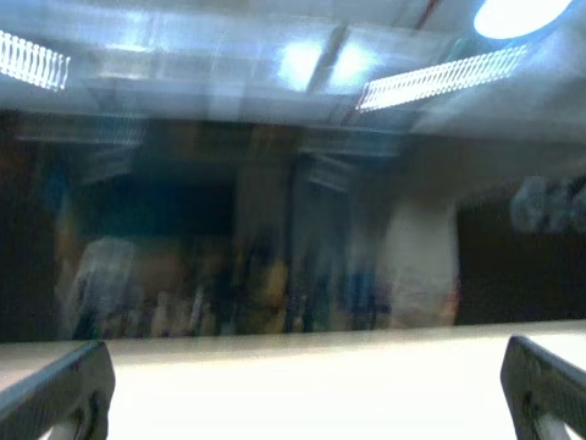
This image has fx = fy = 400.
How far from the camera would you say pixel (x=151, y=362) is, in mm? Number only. 820
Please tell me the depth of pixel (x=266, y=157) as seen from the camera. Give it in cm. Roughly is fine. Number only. 280
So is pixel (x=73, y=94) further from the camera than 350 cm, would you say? no
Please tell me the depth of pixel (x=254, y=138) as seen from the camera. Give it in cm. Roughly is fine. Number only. 278
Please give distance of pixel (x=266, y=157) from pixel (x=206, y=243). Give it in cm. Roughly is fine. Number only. 73
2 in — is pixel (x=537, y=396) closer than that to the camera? no
